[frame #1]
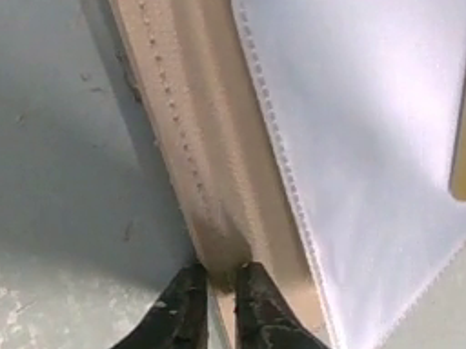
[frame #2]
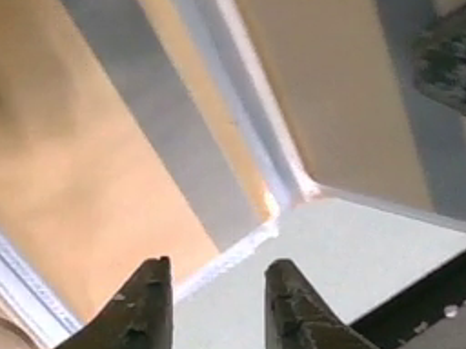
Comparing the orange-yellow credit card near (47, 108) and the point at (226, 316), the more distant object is the point at (226, 316).
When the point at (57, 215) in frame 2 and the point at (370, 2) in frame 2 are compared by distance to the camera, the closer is the point at (370, 2) in frame 2.
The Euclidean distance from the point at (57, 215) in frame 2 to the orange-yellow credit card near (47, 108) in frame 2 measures 2.5cm.
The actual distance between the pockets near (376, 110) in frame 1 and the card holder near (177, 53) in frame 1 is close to 4.3cm.
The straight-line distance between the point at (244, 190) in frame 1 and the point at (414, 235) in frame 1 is 5.1cm.
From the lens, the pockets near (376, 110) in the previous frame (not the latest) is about 14.0cm away.
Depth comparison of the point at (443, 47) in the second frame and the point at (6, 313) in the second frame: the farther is the point at (6, 313) in the second frame.
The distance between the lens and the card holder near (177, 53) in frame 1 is 11.3cm.
